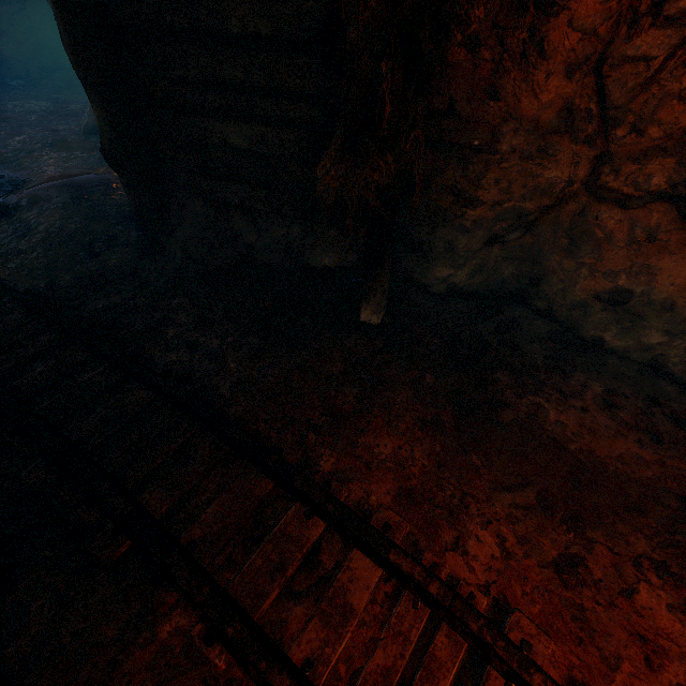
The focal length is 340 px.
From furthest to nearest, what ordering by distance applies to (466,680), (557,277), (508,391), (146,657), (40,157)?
(40,157)
(557,277)
(508,391)
(466,680)
(146,657)

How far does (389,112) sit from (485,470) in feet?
8.24

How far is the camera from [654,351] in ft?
10.4

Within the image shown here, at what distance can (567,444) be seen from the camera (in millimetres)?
2684

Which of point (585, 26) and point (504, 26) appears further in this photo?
point (504, 26)

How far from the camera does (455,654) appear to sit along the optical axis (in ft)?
5.40

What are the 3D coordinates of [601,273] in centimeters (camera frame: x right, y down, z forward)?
(237, -63, 313)

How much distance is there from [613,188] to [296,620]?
3.72 meters

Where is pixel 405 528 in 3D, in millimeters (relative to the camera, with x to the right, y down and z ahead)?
(373, 1107, 2041)

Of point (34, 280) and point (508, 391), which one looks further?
point (34, 280)

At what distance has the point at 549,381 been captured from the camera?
3.12 metres

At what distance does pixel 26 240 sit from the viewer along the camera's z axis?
422cm

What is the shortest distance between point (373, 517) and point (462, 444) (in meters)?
0.97

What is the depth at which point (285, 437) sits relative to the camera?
244cm

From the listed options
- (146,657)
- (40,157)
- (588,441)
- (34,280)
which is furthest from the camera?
(40,157)

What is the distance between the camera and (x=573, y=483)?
2.45 metres

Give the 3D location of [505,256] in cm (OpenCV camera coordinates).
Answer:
(171, -91, 362)

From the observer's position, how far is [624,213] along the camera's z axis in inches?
111

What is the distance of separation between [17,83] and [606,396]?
19937mm

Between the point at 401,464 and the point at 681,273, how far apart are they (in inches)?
111

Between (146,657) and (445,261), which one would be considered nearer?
(146,657)

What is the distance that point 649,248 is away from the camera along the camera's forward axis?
286 centimetres

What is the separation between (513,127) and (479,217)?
0.82 m
